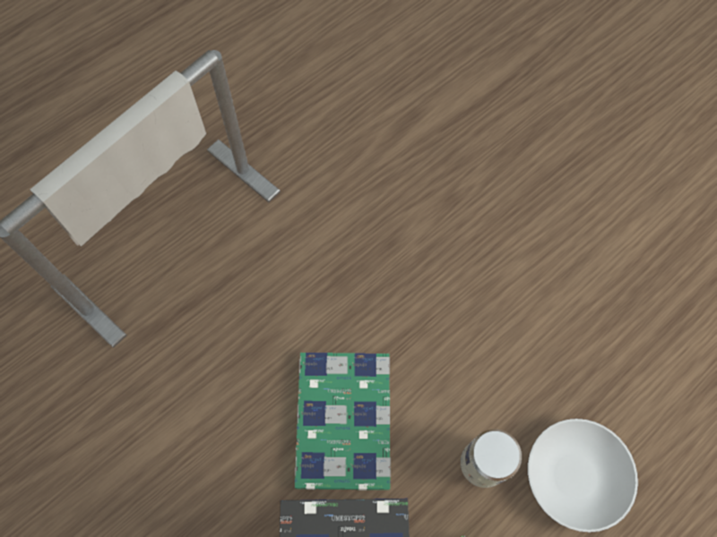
> Tell me the distance from the camera to the bowl located at (583,475).
About 44.8 in.
> What is the distance between the book located at (343,421) and the bowl located at (583,475), measured point to point?
~15.2 in
> What depth does the camera see the book located at (343,421) at?
Estimated at 45.1 in.
> Distance of the can located at (490,458) from the lens?
41.0 in, roughly.
> I'd like to know which is nearer the camera: the surface at (529,118) or the surface at (151,171).
That's the surface at (151,171).
> For this image, is the surface at (125,221) less than 120 in away from the camera? Write 1 for yes and 0 for no.
1
